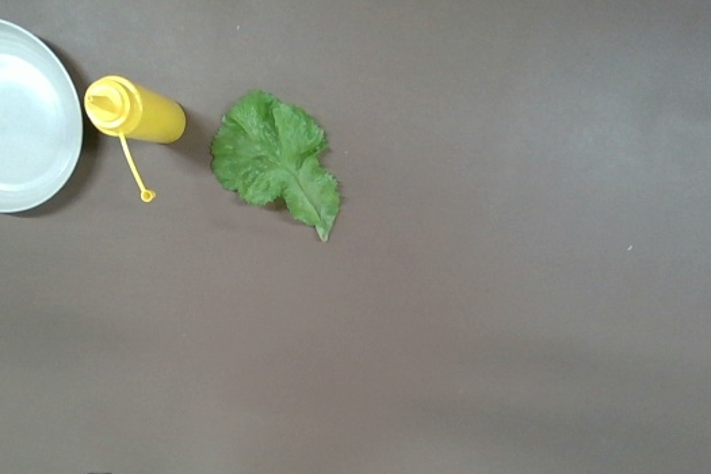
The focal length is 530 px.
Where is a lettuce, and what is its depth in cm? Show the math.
Pixel: (276, 161)
Opposite edges: (218, 127), (338, 187)
Apparent size = √((338 - 218)² + (187 - 127)²) = 134 px
Real size ≈ 14.4 cm
Depth = focal length × real size / apparent size = 530 × 14.4 / 134 = 57.0 cm
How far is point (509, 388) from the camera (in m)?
0.618
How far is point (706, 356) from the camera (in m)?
0.594
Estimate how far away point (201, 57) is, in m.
0.550
